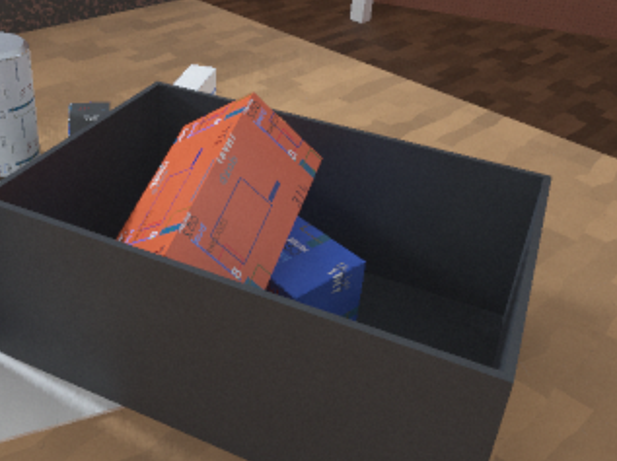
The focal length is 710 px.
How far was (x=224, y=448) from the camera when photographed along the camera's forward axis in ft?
1.383

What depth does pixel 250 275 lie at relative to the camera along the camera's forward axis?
1.326 ft

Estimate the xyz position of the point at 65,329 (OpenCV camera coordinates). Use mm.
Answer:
(-146, 59, 424)

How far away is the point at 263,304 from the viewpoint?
0.353m

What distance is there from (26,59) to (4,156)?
9.1 centimetres

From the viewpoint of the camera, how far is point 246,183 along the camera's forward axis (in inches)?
16.27

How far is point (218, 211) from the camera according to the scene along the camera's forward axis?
1.300 ft

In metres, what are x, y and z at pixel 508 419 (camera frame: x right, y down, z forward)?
(0.123, 0.116, 0.470)

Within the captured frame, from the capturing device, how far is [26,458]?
40.5cm

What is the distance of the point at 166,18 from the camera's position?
1.048m

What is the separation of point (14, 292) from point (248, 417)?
160 millimetres

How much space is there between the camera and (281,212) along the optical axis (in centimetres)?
42.8

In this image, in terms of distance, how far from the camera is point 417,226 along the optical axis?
530 mm

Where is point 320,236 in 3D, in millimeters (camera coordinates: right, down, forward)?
(7, 3, 477)
